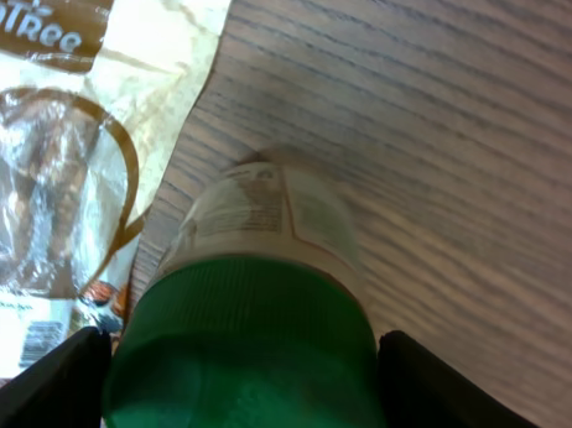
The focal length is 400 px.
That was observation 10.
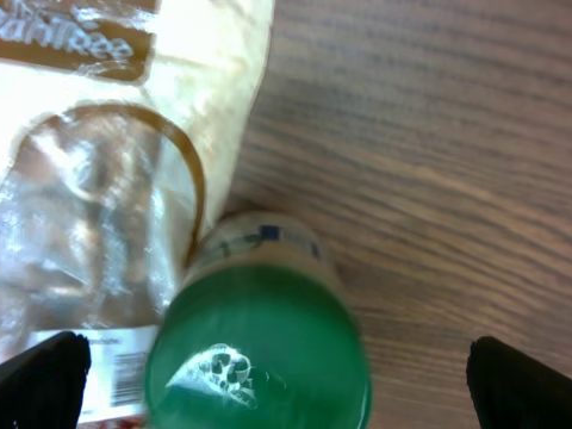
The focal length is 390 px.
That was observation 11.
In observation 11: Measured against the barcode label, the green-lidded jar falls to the right in the image.
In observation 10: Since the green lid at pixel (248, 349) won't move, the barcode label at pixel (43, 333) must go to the right in the image to meet it.
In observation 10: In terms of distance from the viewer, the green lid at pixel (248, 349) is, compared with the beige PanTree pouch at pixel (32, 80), closer.
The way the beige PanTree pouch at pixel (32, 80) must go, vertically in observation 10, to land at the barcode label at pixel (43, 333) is down.
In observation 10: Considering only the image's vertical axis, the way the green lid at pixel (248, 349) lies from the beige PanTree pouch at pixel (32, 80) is down.
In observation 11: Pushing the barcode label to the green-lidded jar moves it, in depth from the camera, closer
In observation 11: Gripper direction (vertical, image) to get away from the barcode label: up.
